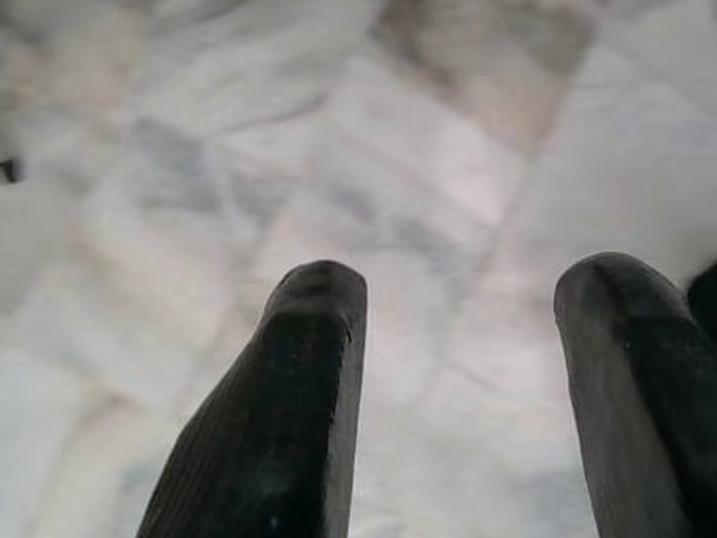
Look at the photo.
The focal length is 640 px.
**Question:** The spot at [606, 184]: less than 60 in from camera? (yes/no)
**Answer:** yes

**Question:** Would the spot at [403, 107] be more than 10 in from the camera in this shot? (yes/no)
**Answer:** yes

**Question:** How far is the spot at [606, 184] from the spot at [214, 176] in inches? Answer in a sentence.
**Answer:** A straight line from the spot at [606, 184] to the spot at [214, 176] would be 20.8 in long.

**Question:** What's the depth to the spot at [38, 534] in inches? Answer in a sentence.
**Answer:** Along the camera's viewing axis, the spot at [38, 534] is 33.4 in out.

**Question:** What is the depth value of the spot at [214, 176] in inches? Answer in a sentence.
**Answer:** From the viewpoint of this photo, the spot at [214, 176] is 34.7 in away.

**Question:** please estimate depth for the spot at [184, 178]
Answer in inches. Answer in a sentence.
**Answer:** The image puts the spot at [184, 178] at a depth of 34.9 in.

